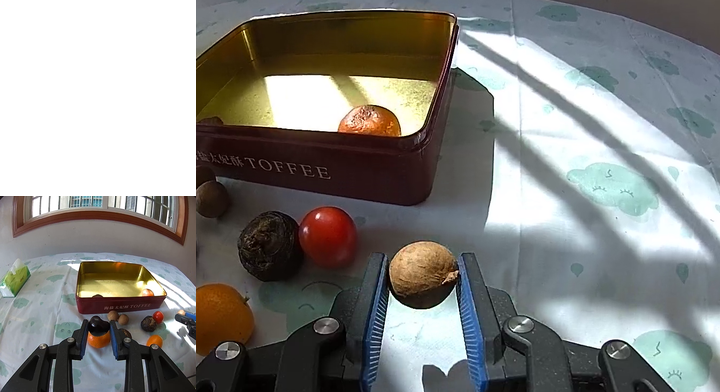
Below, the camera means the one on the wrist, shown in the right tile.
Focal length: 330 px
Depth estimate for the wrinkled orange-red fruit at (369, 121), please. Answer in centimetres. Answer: Approximately 19.3 cm
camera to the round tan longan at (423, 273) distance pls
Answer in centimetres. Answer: Approximately 10.6 cm
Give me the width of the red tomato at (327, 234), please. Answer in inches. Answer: Approximately 1.2 in
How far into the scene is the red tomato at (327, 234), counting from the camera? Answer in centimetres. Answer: Approximately 15.1 cm
